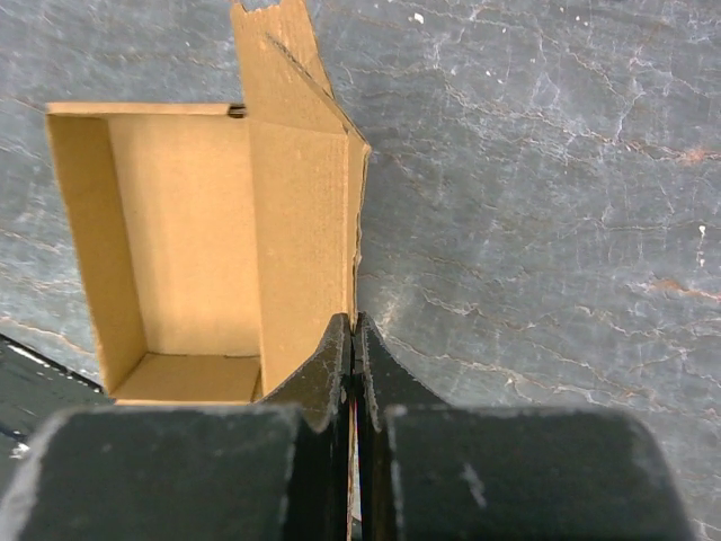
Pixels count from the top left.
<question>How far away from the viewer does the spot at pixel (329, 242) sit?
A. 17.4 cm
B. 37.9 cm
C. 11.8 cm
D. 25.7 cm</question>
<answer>A.</answer>
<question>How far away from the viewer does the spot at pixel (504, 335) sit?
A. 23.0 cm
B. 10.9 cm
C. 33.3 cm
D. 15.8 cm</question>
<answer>C.</answer>
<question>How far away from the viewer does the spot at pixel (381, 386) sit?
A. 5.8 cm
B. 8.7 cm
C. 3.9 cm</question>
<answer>B.</answer>
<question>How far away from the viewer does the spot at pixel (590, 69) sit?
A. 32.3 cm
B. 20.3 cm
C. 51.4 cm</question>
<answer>A.</answer>
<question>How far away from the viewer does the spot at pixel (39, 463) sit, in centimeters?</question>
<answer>3.2 cm</answer>
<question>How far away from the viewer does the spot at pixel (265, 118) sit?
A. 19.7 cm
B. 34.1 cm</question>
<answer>A.</answer>
